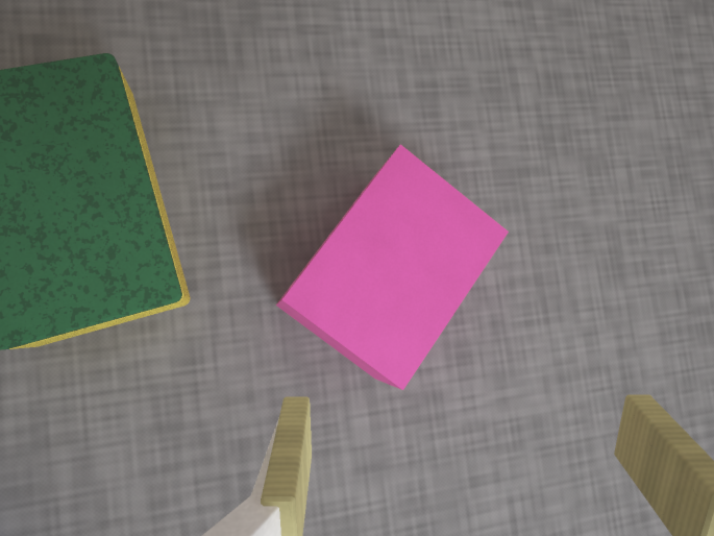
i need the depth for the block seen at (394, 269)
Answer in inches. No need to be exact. Roughly 8 inches.
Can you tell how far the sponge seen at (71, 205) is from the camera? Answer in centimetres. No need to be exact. 18 centimetres from the camera.
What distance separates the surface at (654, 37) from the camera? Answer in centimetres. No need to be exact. Around 28 centimetres.
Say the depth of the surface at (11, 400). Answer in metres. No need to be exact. It's about 0.20 metres away.
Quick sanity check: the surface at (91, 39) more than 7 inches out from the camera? Yes.
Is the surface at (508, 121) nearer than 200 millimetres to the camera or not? No.
